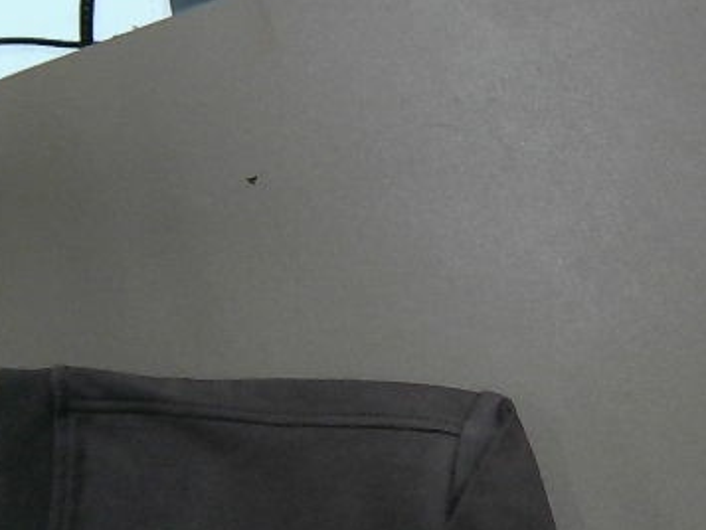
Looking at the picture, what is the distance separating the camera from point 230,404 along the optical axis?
0.972 ft

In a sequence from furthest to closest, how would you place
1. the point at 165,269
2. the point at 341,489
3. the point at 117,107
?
the point at 117,107
the point at 165,269
the point at 341,489

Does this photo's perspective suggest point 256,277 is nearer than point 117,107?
Yes

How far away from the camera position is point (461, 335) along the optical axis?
0.29 metres

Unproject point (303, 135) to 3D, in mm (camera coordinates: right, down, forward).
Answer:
(-17, -46, 328)

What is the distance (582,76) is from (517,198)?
5.3 centimetres

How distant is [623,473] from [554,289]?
0.202 feet

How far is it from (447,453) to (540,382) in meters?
0.04

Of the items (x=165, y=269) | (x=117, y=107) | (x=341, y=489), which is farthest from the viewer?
(x=117, y=107)

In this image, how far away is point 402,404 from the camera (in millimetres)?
284

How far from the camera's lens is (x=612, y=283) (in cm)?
28.6

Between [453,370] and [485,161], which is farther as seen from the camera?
[485,161]

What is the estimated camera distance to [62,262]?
0.33m

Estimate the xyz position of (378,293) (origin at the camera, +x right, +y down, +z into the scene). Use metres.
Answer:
(0.009, 0.009, 0.301)

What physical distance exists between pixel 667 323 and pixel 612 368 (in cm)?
2.3

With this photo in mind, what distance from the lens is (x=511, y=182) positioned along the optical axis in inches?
12.04

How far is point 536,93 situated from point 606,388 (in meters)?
0.11

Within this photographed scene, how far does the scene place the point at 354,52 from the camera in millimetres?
337

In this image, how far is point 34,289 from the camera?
12.83 inches

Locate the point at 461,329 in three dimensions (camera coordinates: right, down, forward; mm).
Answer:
(35, 21, 291)

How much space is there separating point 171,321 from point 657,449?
162 millimetres

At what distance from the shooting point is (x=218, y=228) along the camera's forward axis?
321 mm

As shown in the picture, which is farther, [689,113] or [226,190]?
[226,190]
